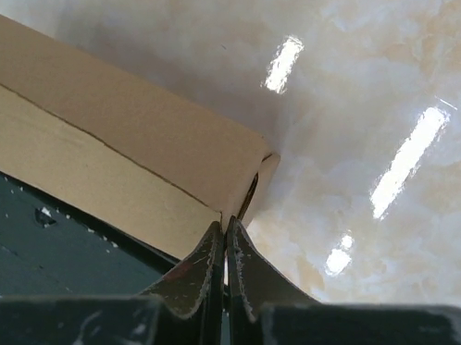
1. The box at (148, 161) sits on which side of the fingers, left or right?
left
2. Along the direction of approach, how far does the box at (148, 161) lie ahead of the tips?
roughly 2.3 centimetres
